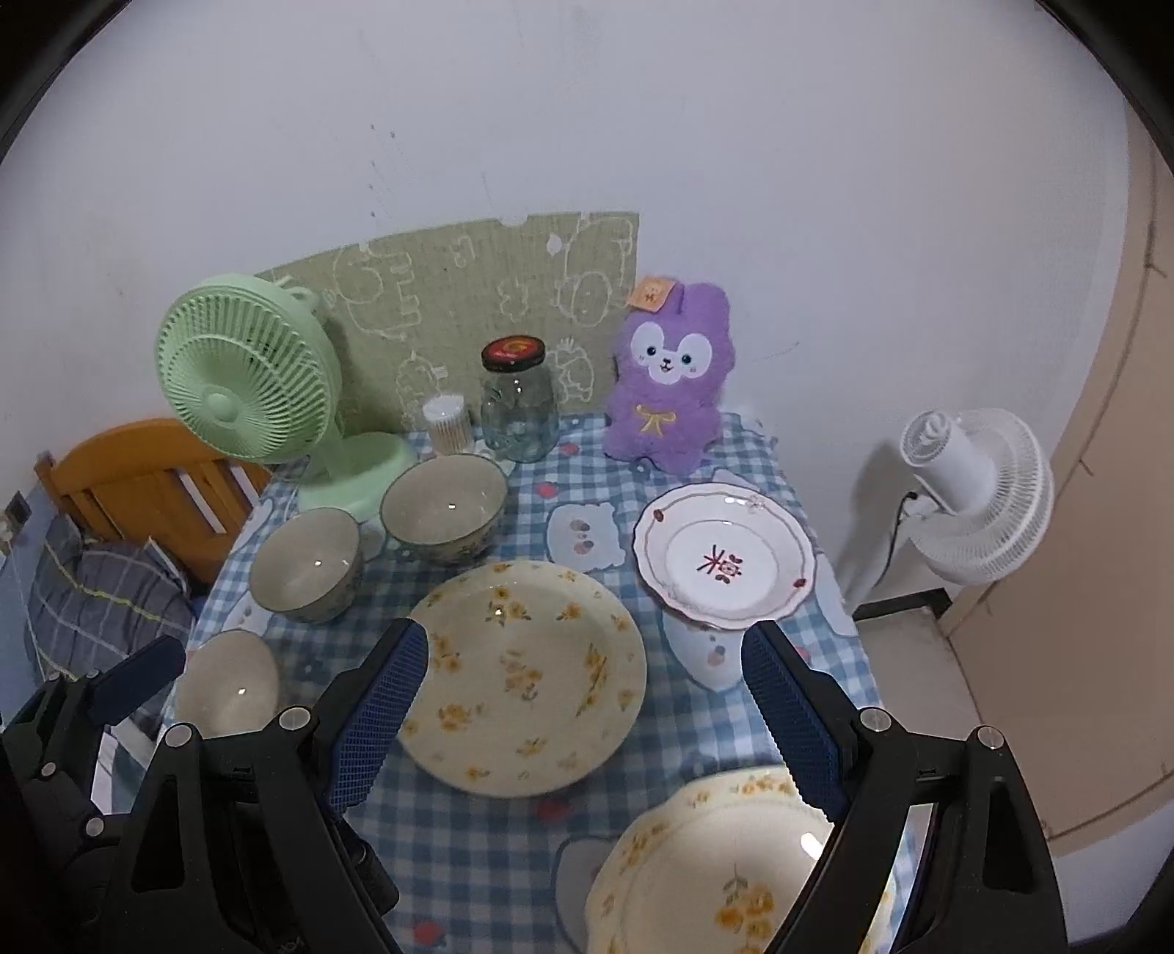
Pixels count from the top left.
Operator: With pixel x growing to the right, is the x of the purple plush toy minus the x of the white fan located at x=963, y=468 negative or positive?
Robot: negative
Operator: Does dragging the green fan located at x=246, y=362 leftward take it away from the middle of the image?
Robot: yes
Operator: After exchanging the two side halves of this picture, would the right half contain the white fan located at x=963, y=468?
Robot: no
